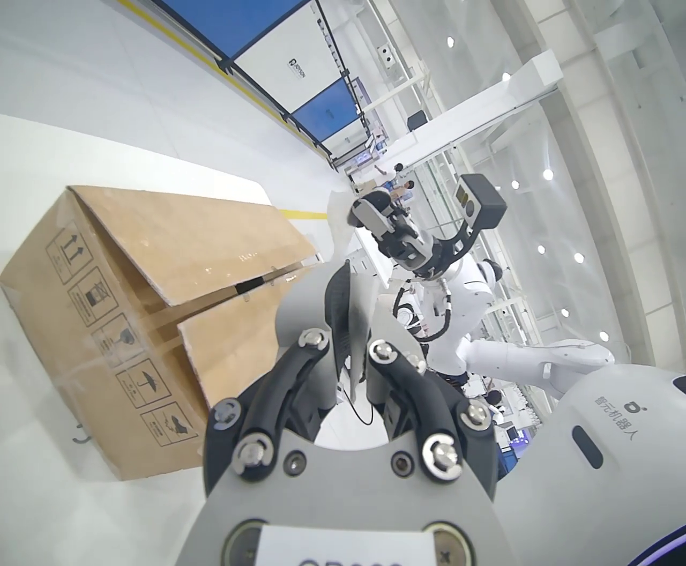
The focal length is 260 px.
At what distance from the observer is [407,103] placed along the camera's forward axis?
16.193ft

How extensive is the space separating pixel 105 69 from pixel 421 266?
1.825m

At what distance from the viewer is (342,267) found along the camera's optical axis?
0.387 feet

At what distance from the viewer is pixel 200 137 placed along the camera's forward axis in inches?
64.24

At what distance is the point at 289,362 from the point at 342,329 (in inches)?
1.51

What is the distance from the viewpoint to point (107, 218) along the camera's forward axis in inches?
6.85

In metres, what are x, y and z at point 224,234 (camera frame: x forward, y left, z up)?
(0.275, 0.136, 0.053)

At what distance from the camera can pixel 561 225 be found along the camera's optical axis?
4.459 m

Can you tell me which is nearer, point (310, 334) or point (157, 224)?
point (310, 334)

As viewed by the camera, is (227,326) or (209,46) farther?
(209,46)

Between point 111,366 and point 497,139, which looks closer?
point 111,366

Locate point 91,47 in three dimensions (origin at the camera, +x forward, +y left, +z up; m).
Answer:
(1.078, 1.257, 1.139)

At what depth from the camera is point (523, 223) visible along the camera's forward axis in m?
5.117

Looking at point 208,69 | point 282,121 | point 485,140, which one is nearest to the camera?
point 208,69

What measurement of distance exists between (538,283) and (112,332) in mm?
6642

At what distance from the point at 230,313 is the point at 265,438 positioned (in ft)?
0.596

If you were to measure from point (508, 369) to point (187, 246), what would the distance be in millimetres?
629

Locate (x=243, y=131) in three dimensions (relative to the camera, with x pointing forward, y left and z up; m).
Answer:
(2.232, 0.949, 1.355)

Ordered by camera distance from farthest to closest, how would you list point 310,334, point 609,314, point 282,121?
point 609,314
point 282,121
point 310,334

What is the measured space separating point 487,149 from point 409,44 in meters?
2.525

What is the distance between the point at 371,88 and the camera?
185.77 inches

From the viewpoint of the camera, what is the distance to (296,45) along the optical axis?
2.486 metres

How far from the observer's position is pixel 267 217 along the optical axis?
0.394m
